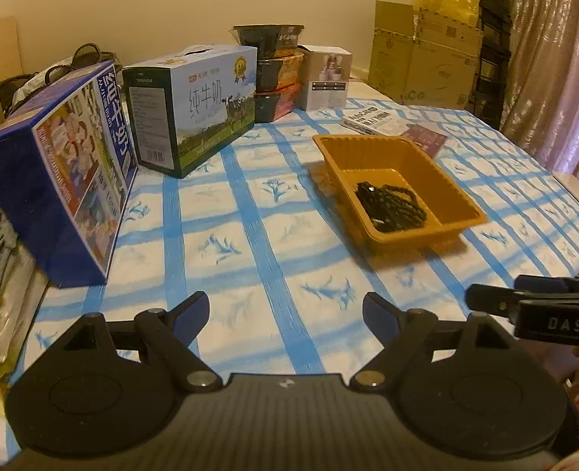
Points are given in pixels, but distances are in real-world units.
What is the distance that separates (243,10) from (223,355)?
1.301 meters

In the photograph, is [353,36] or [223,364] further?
[353,36]

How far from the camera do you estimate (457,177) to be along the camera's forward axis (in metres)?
0.573

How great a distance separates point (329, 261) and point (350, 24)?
1.333 meters

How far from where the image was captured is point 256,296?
32.3 cm

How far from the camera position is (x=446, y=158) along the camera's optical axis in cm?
63.9

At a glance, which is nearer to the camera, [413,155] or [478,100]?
[413,155]

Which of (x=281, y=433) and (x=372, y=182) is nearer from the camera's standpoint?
(x=281, y=433)

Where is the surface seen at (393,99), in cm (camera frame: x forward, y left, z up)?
(98.5, -41.0, 52.9)

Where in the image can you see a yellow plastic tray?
[334,148]

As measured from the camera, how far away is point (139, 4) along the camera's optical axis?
0.774 meters

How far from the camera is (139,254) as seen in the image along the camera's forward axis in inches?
13.94

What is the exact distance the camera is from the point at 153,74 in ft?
1.184

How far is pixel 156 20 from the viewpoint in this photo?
33.62 inches

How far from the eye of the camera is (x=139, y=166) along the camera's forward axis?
0.508 metres

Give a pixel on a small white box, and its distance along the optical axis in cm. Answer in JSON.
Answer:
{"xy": [327, 78], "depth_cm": 71.3}

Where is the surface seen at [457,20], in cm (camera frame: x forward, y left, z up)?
(71.9, -64.7, 81.0)

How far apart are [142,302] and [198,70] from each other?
36.7 centimetres

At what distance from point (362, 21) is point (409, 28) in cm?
49.9
